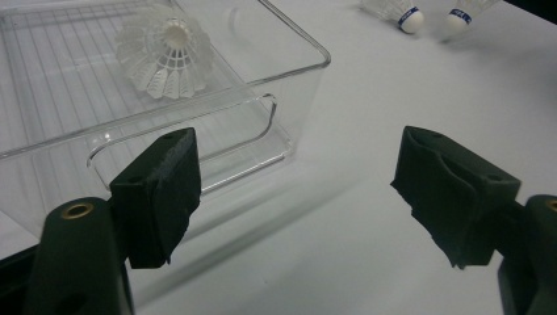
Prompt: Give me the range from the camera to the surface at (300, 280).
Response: 15.2 centimeters

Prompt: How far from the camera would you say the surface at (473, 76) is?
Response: 31.9 centimeters

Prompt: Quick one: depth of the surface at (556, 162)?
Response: 24.8 centimeters

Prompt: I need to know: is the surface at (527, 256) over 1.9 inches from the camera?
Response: Yes

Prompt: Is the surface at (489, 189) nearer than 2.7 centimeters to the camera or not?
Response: No

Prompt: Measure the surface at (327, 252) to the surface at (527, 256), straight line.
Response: 11.0 centimeters

